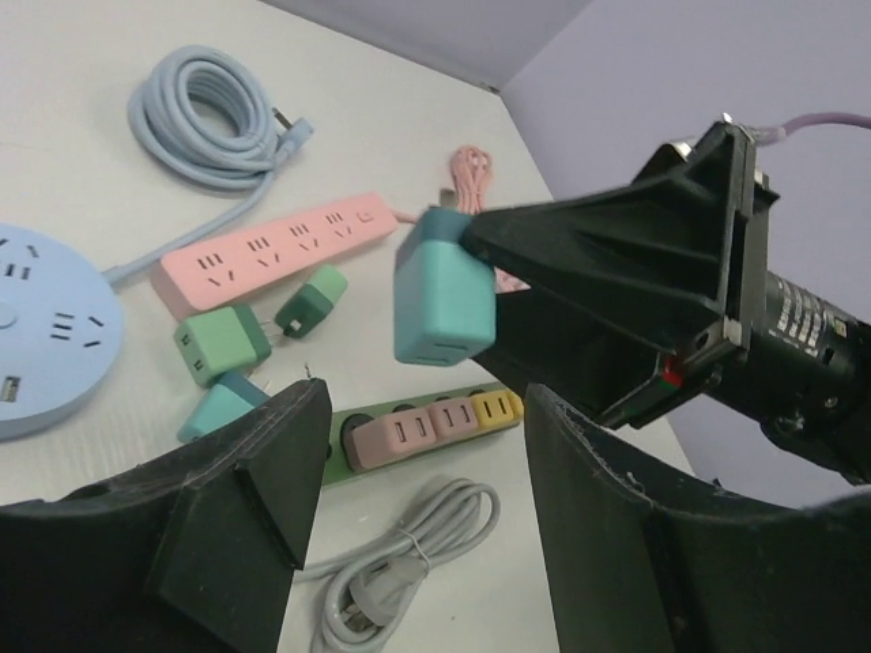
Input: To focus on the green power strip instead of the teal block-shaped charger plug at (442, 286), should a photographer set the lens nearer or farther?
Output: farther
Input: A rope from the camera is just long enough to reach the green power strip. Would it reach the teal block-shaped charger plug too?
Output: yes
